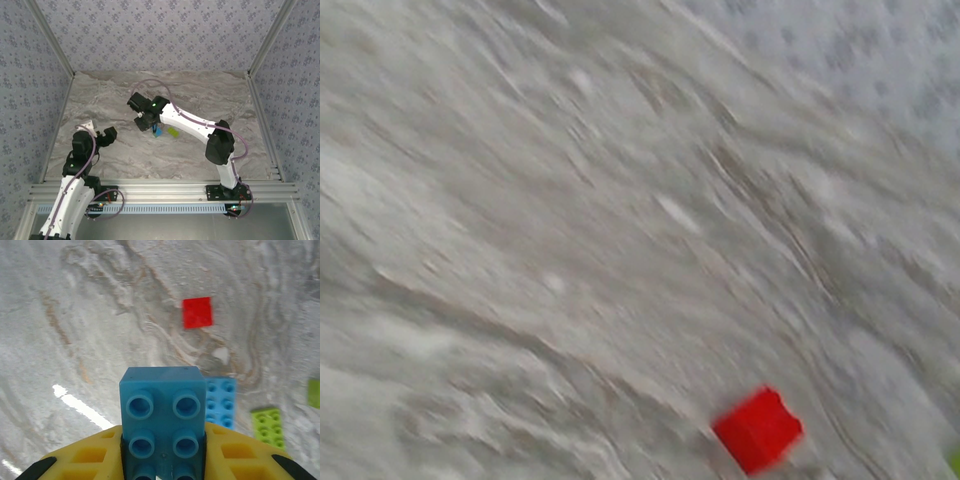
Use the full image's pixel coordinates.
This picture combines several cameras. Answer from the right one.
the red brick located at (757, 430) width across ... 3.7 cm
